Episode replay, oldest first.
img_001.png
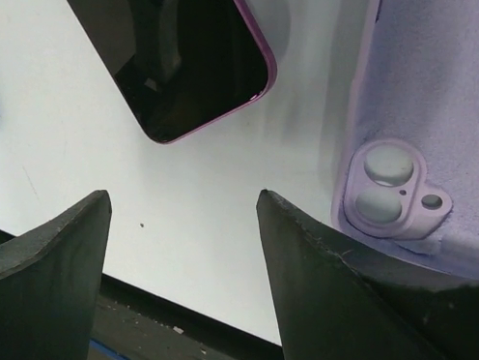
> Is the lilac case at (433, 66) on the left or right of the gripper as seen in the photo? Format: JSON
{"answer": "right"}
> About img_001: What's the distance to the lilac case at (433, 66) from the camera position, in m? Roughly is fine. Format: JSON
{"answer_m": 0.12}
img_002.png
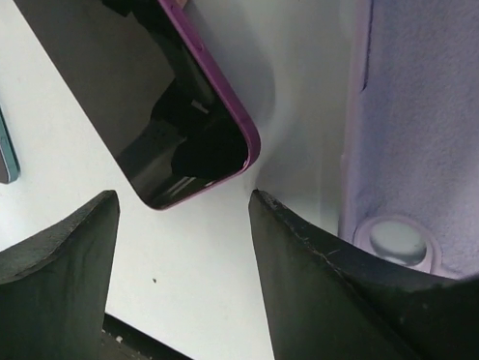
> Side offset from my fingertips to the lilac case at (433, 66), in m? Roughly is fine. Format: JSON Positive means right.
{"right_m": 0.07}
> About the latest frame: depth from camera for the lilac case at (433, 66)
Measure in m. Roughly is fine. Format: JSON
{"answer_m": 0.10}
